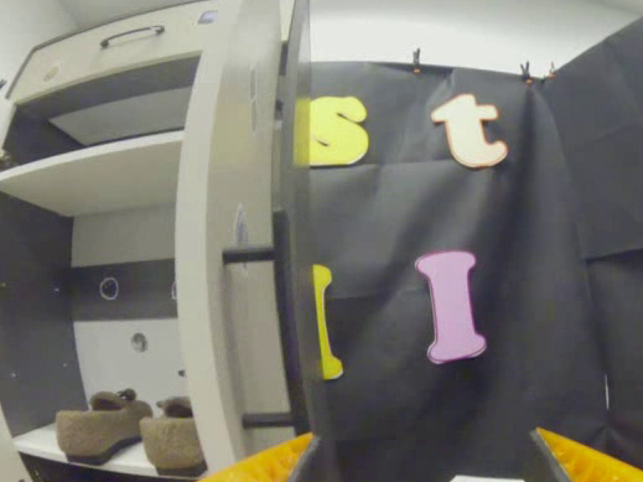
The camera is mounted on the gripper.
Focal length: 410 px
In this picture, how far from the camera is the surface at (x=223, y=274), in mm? 198 mm.
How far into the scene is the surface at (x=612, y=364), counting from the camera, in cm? 77.7 cm.
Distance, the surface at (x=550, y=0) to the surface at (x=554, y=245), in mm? 1413 mm.
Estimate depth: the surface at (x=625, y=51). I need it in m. 0.740 m.
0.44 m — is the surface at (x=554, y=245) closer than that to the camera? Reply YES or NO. NO.
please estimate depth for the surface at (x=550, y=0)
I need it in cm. 128.5 cm.
